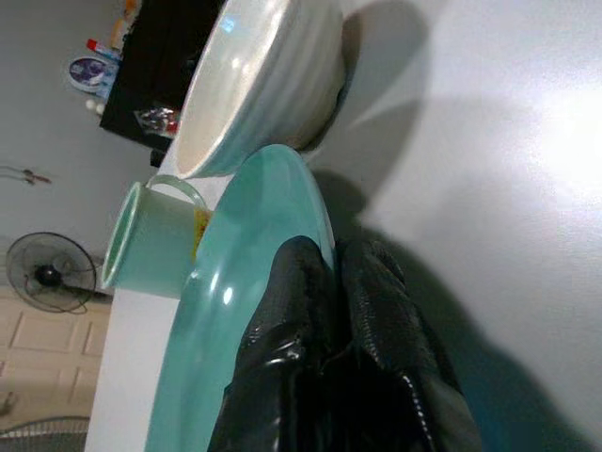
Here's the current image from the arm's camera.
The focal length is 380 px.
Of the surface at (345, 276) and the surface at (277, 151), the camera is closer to the surface at (345, 276).
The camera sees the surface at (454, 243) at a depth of 0.116 m.
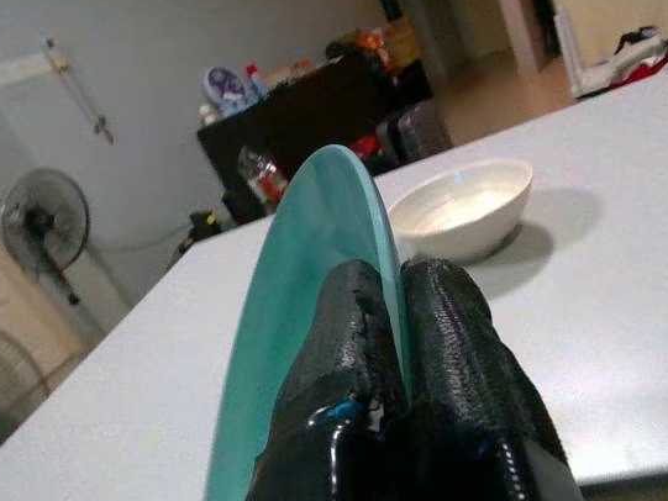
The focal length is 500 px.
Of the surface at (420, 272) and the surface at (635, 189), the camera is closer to the surface at (420, 272).
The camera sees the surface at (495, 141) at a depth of 0.780 m.
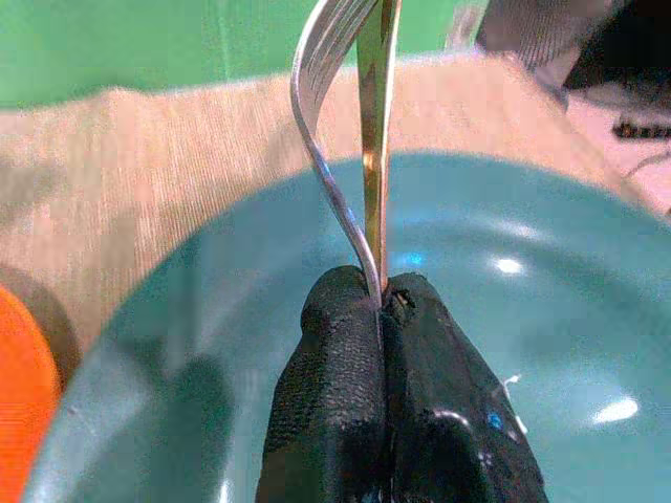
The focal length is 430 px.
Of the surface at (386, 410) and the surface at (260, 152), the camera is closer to the surface at (386, 410).
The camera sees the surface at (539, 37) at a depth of 0.713 m.
